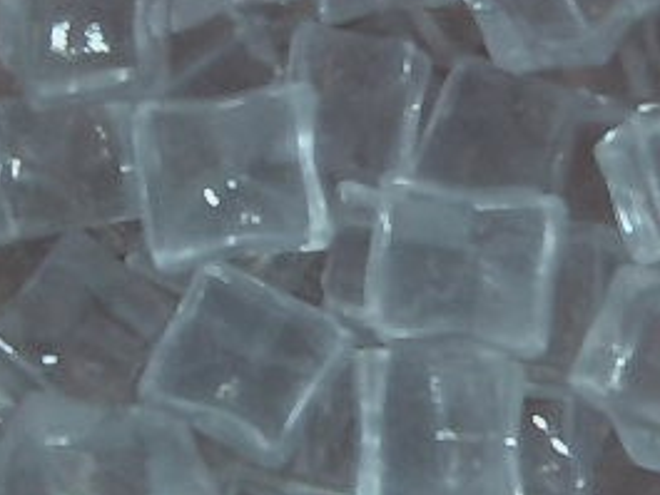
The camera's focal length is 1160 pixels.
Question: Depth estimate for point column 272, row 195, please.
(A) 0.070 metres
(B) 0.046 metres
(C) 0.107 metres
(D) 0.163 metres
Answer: D

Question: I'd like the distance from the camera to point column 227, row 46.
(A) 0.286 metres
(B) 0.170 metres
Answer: B

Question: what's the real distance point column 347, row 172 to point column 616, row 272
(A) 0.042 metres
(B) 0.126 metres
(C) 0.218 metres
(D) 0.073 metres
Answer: A

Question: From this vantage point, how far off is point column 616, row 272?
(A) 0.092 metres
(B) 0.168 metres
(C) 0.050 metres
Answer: B

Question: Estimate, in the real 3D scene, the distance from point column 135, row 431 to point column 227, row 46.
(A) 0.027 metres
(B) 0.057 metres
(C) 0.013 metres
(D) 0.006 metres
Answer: B

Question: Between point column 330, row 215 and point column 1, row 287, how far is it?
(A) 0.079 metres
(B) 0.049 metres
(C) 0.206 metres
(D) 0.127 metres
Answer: B

